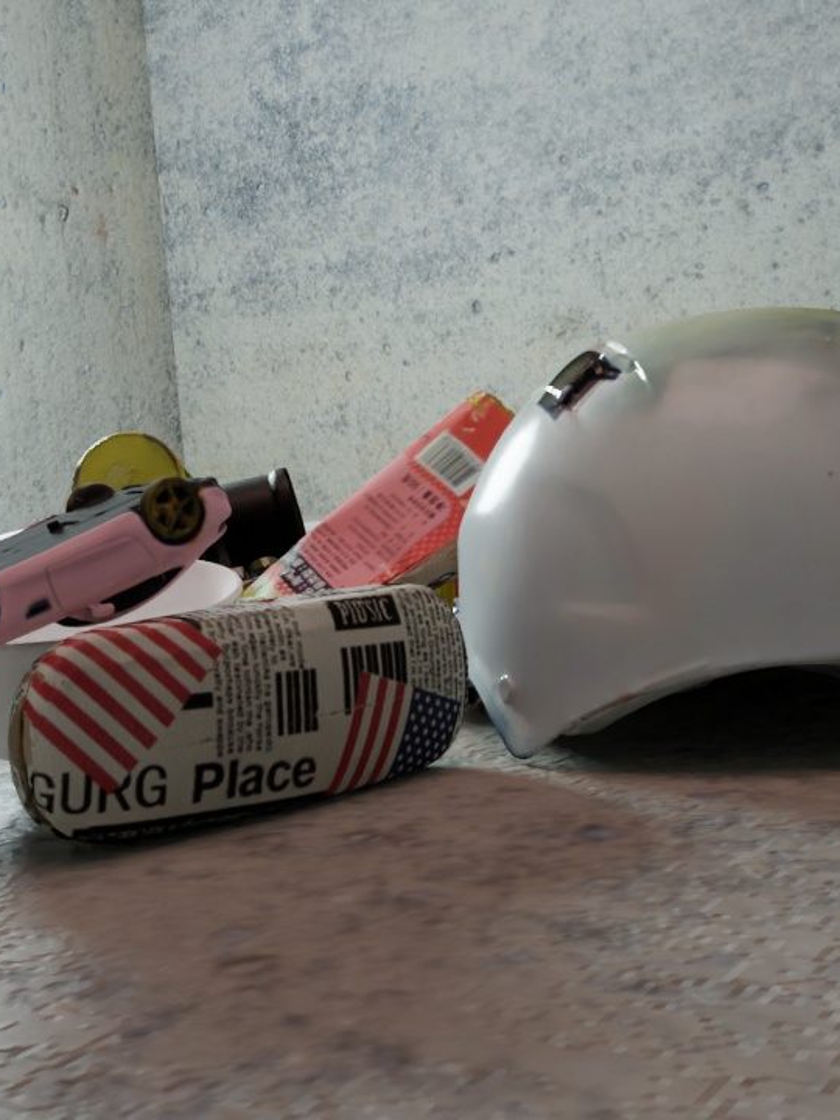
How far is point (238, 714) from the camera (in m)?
0.413
